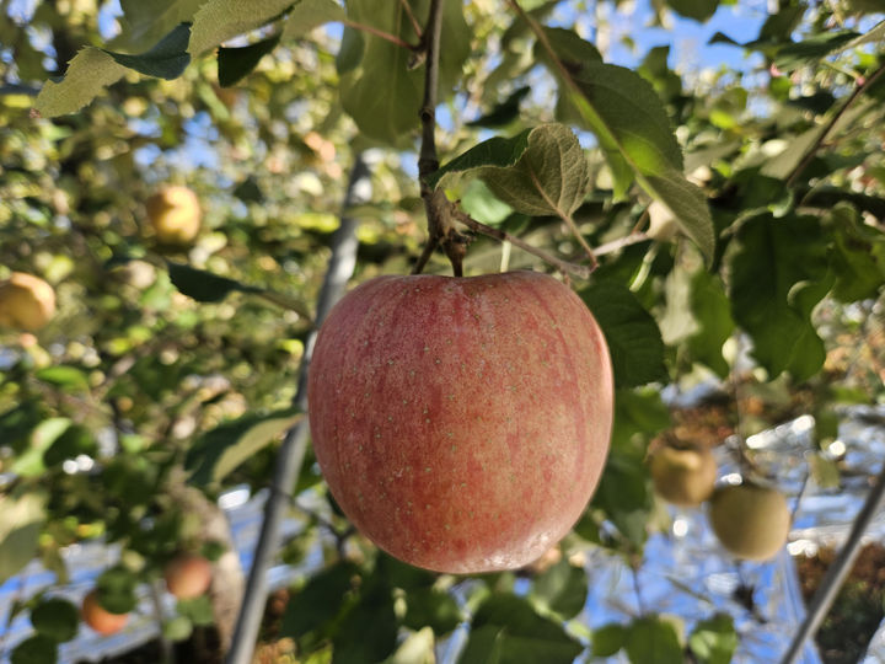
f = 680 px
What is the Euclidean distance between the small yellow apple at [750, 520] and the twig at [521, 245]?
a. 3146 mm b. 1696 mm c. 914 mm d. 493 mm
d.

What is the Euclidean distance between the apple on branch at [461, 415] and the green leaf at [634, 137]?
a. 48 mm b. 103 mm c. 22 mm d. 10 mm
b.

What is the Euclidean distance between pixel [161, 5] and pixel [572, 429]?
a. 192 mm b. 356 mm c. 104 mm
a.

What is the Euclidean distance between pixel [151, 4] and pixel [465, 549]?
a. 203 mm b. 103 mm
a.

